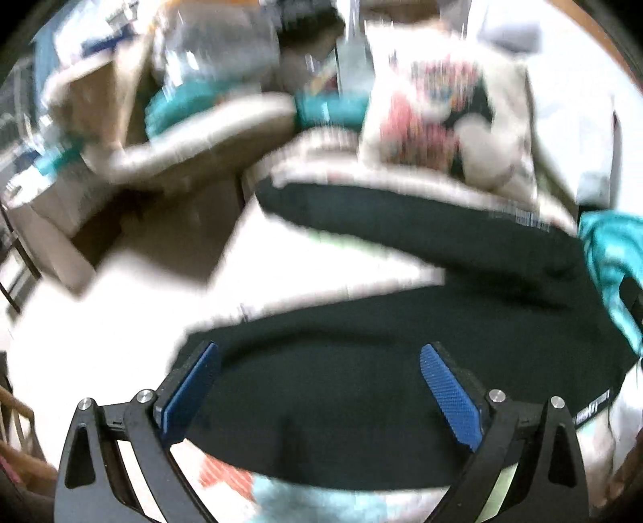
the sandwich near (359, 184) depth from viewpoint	can't see any sandwich
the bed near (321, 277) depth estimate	24.5 cm
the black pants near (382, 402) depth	15.8 cm
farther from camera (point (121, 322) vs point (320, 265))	point (121, 322)
